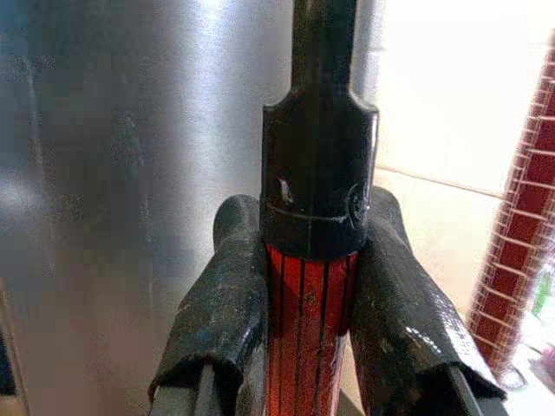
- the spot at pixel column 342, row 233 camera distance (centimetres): 6.8
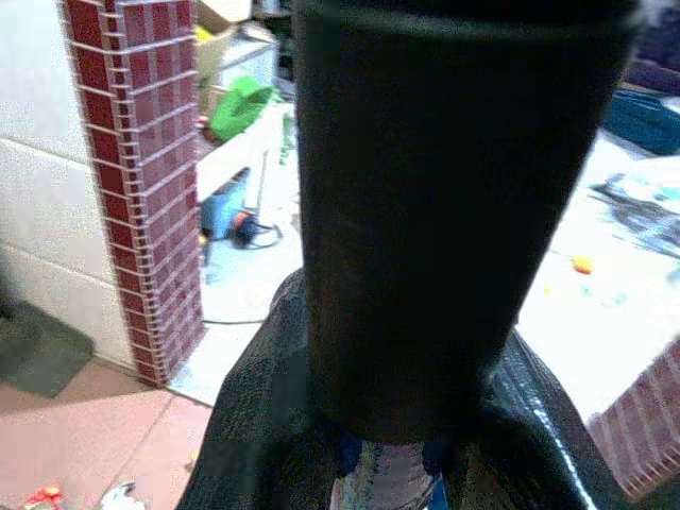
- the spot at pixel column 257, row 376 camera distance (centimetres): 6.1
